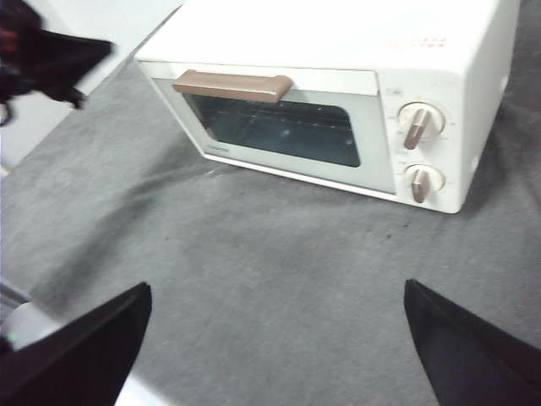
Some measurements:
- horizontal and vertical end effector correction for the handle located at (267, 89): left 0.4 inches; up 1.7 inches
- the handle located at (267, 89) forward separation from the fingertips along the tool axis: 9.7 inches
